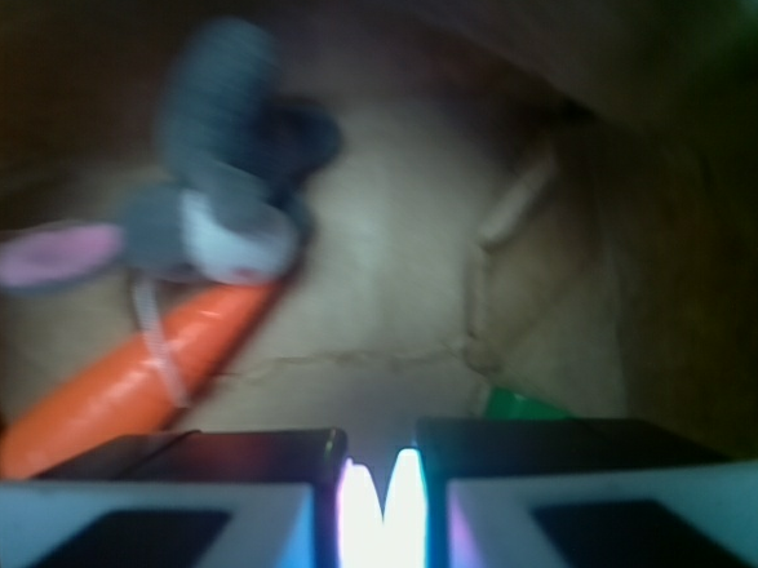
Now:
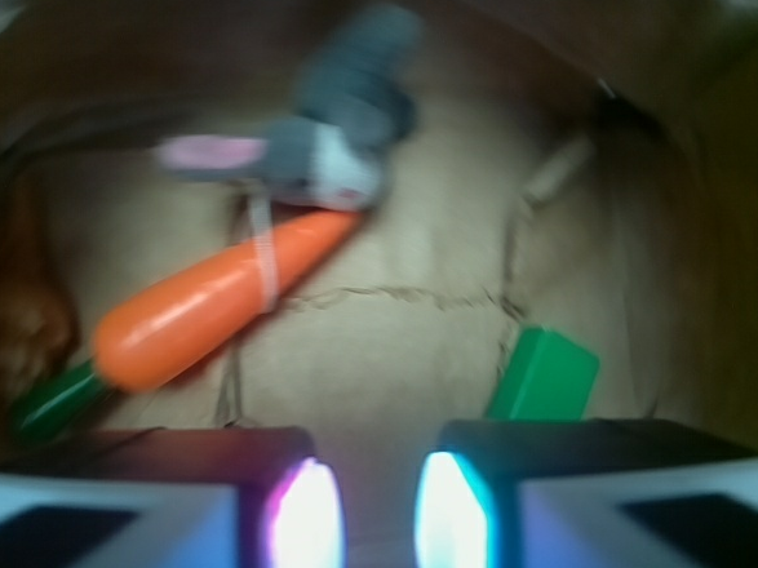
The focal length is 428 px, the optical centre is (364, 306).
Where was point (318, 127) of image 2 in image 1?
[183, 199]
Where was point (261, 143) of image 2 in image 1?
[118, 231]
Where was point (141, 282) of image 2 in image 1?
[50, 373]
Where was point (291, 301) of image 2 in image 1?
[220, 380]
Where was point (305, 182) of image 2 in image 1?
[187, 266]
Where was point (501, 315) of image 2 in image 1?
[468, 373]
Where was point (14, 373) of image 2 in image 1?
out of view
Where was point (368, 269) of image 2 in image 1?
[303, 333]
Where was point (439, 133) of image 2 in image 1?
[375, 155]
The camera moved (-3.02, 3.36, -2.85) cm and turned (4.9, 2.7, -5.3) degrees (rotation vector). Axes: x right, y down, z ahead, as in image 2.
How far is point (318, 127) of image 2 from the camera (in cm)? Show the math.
Same point in image 1: (183, 199)
Lens distortion: small
Corrected for the turn = (183, 199) rotated by (-4.9, -2.7, 5.3) degrees = (172, 218)
Parallax in x = 172 - 318 = -146 px
Pixels from centre = 172 - 364 = -192 px
Depth = (focal length * move right - pixels from centre * move ahead) / parallax = (428 * (-3.02) - (-192) * (-2.85)) / (-146) = (-1292.56 - 547.2) / (-146) = -1839.76 / (-146) = 12.6 cm
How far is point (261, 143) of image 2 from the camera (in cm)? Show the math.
Same point in image 1: (118, 231)
Lens distortion: small
Corrected for the turn = (118, 231) rotated by (-4.9, -2.7, 5.3) degrees = (101, 243)
Parallax in x = 101 - 261 = -160 px
Pixels from centre = 101 - 364 = -263 px
Depth = (focal length * move right - pixels from centre * move ahead) / parallax = (428 * (-3.02) - (-263) * (-2.85)) / (-160) = (-1292.56 - 749.55) / (-160) = -2042.11 / (-160) = 12.8 cm
